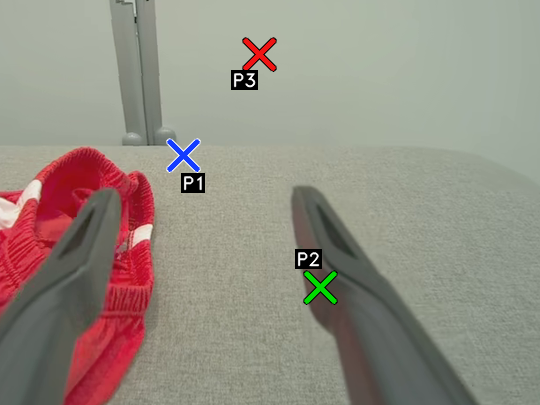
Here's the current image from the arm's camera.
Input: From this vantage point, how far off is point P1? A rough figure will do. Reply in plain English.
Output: From the lens, point P1 is about 43 cm away.
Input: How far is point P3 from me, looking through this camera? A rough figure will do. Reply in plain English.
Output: Measured from the camera, point P3 is 71 cm away.
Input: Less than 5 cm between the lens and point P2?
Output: No
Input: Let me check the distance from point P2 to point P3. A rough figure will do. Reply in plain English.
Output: distance from point P2 to point P3 is roughly 67 cm
